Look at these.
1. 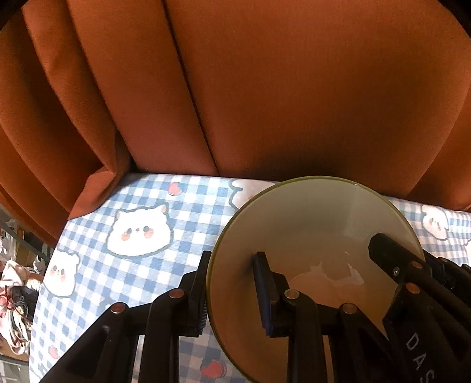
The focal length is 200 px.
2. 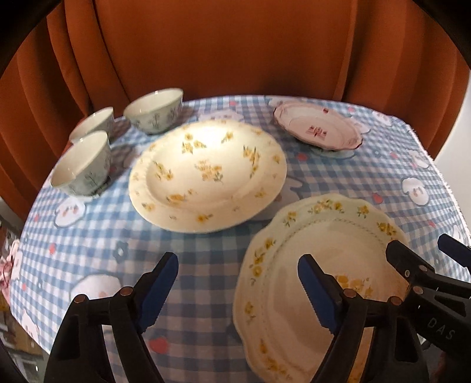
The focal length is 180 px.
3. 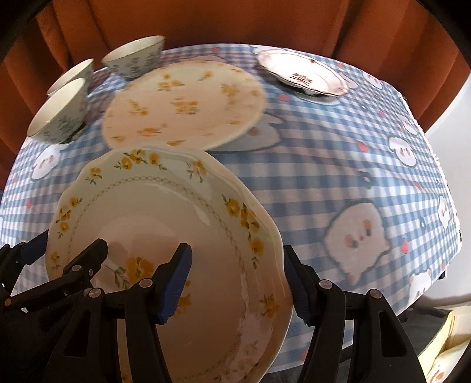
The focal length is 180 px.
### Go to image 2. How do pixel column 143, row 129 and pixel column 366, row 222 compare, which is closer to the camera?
pixel column 366, row 222

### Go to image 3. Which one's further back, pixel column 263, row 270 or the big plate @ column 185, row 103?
big plate @ column 185, row 103

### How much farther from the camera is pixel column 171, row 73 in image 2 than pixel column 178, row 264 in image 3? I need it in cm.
24.9

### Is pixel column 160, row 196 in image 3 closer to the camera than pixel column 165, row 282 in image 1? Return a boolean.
True

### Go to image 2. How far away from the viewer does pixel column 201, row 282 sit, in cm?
17.0

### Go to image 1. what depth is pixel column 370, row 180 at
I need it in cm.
25.7

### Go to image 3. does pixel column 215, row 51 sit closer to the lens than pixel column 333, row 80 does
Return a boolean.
False

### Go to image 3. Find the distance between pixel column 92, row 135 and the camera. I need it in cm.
20.0

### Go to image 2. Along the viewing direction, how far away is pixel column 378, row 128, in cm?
37.1

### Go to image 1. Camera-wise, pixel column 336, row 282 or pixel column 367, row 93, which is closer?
pixel column 336, row 282

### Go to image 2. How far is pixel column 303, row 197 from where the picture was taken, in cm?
23.0

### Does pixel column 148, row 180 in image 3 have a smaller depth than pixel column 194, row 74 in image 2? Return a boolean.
True

